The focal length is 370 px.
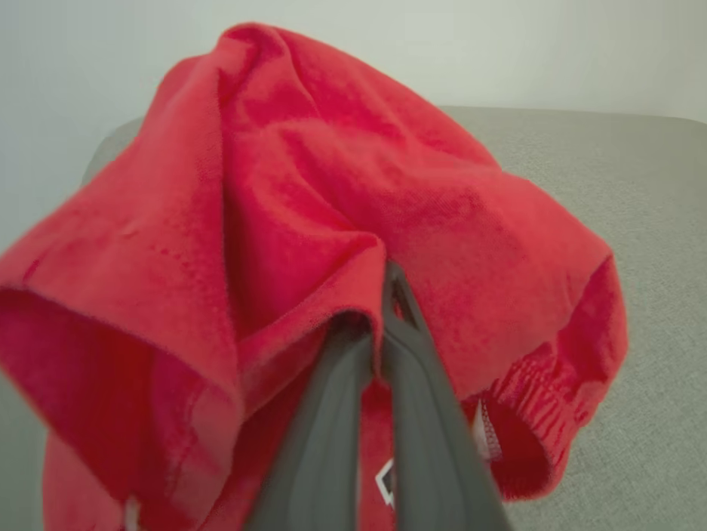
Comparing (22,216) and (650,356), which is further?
(22,216)

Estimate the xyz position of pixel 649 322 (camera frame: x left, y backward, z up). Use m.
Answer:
(-0.189, -0.228, -0.036)

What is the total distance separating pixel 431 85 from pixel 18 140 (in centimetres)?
47.6

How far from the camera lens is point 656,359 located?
0.693 ft

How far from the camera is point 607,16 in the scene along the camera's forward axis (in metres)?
0.426

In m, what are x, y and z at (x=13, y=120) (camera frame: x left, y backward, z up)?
(0.355, -0.369, 0.151)

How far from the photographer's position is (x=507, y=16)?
402 millimetres

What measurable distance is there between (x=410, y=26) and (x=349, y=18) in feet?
0.225

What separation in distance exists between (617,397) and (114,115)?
50.8 centimetres

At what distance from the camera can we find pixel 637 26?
0.446 meters

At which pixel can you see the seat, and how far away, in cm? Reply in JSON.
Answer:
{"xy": [704, 294], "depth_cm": 25.2}

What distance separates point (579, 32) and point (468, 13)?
162 millimetres

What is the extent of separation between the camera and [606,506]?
16.0 cm

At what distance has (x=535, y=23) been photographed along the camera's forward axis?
16.38 inches

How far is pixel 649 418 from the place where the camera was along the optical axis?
188 millimetres

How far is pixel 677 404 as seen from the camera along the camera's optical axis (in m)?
0.195

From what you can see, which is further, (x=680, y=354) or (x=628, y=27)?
(x=628, y=27)

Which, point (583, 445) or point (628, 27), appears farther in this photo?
point (628, 27)
